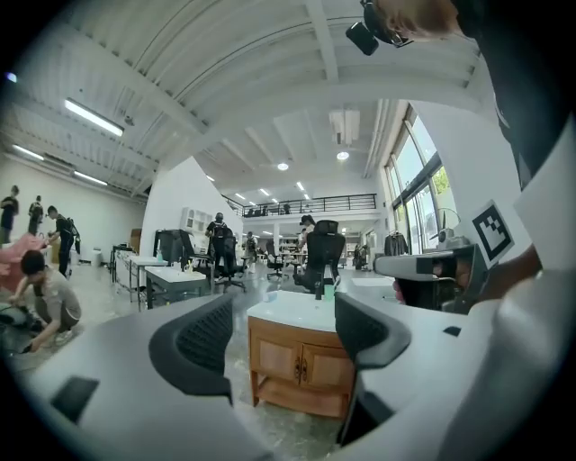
Input: Report the depth value at point (220, 256). Report lengths in cm.
Output: 235cm
Input: Which sits further from the lens, point (293, 127) or point (400, 198)?
Output: point (293, 127)
Input: I want the depth gap: how far behind point (202, 243) is point (329, 202) (cm)?
Output: 339cm
Input: How much distance separates the camera from point (184, 265) (cm)?
Output: 140cm
Input: How far is point (289, 193) from where the picture was taken (cm)?
Output: 847cm
Input: How far would I have to move to get from point (293, 127) to point (289, 193) in a straight line (cm)?
Output: 393cm
